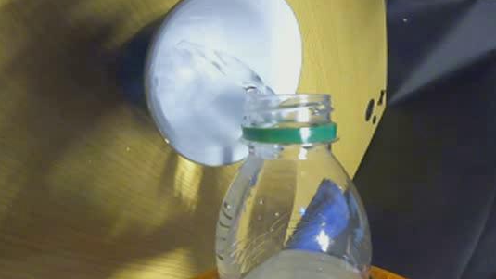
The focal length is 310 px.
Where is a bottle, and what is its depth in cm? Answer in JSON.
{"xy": [291, 230], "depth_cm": 9.9}
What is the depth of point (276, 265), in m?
0.100
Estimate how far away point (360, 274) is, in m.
0.109
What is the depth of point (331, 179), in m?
0.102
